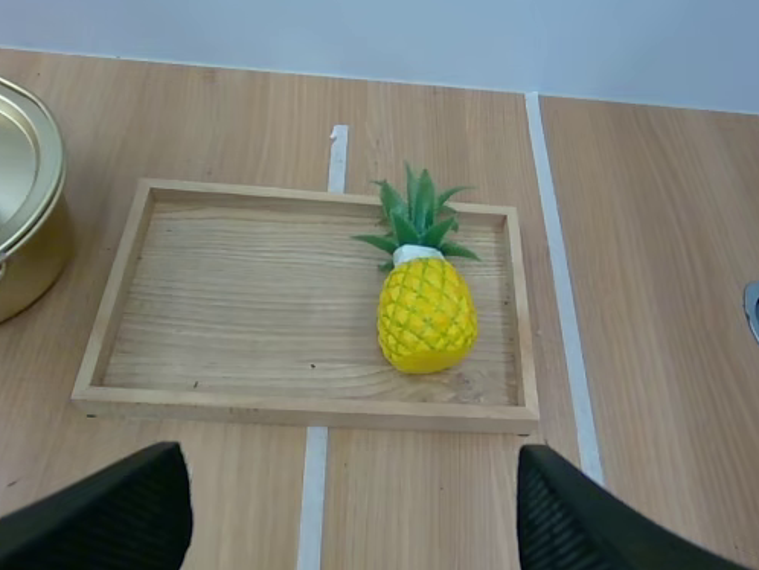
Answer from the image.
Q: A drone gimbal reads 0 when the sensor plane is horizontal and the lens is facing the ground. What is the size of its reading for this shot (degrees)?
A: Around 32 degrees
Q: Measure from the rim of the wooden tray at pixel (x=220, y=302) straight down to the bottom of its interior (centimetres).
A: Around 1.5 centimetres
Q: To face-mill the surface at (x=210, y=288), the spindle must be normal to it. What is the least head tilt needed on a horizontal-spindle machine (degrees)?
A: Around 90 degrees
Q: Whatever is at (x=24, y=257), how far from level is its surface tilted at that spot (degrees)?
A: Around 71 degrees
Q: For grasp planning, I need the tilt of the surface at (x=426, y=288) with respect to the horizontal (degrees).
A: Around 11 degrees
